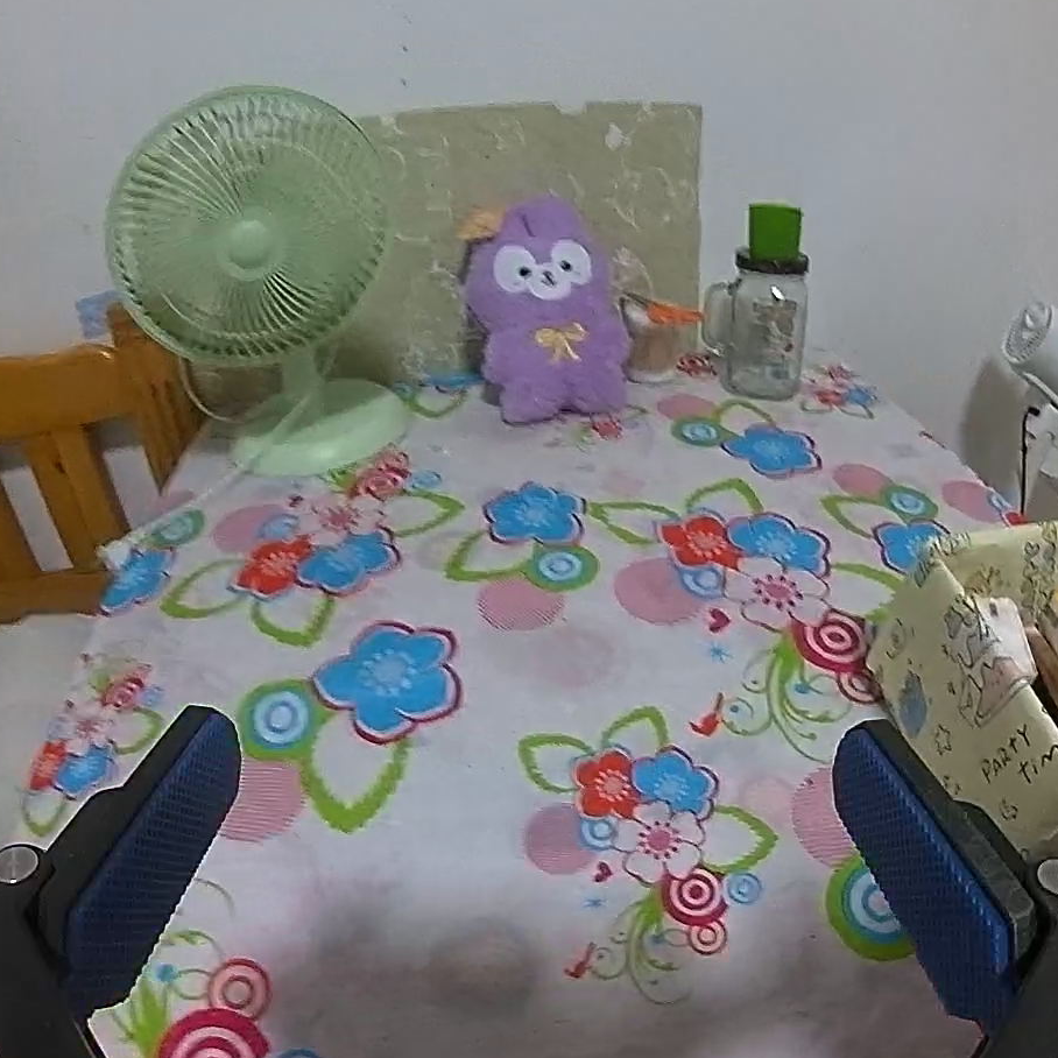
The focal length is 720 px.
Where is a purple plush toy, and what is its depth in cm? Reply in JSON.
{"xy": [549, 311], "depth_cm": 62.7}
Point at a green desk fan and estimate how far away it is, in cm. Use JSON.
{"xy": [249, 267], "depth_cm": 45.3}
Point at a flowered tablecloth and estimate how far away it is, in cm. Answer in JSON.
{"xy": [477, 686], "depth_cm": 38.5}
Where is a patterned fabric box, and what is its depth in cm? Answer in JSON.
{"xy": [968, 696], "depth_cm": 25.9}
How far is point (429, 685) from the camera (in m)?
0.39
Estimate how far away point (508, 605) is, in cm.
44.2
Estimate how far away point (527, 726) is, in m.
0.36
